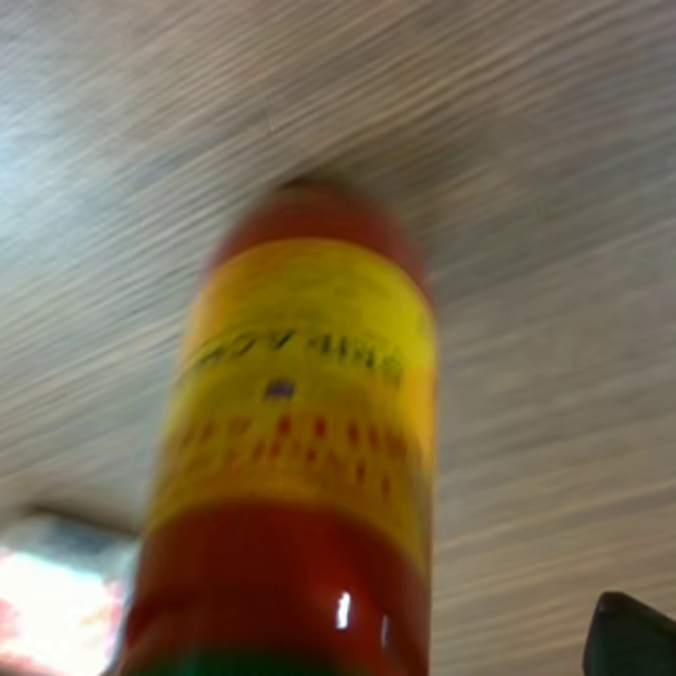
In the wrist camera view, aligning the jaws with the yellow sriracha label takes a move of 0.7cm right and 1.4cm up.
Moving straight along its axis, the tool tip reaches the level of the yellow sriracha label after 3.8cm.
